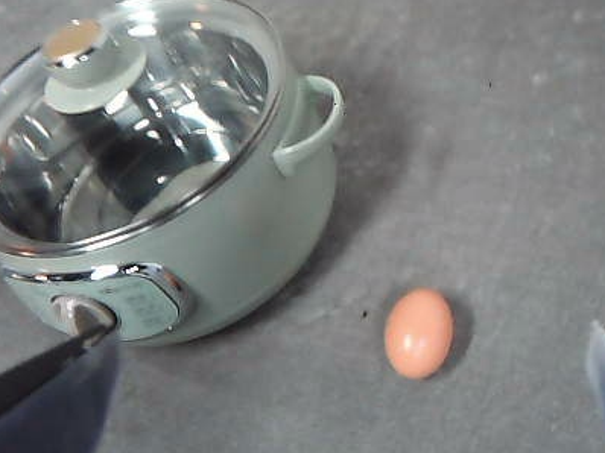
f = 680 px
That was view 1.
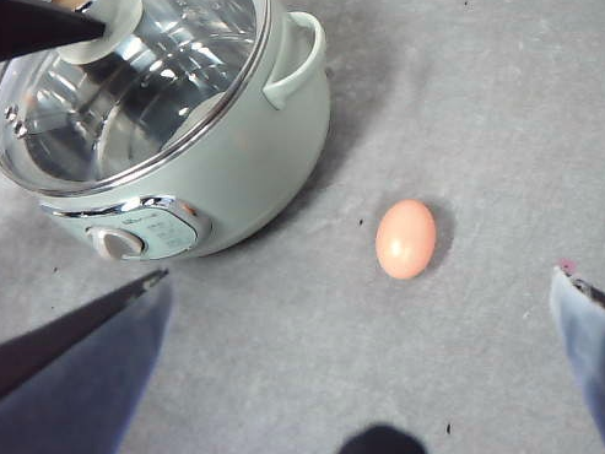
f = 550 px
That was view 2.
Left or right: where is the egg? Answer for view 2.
Right.
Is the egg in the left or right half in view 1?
Right.
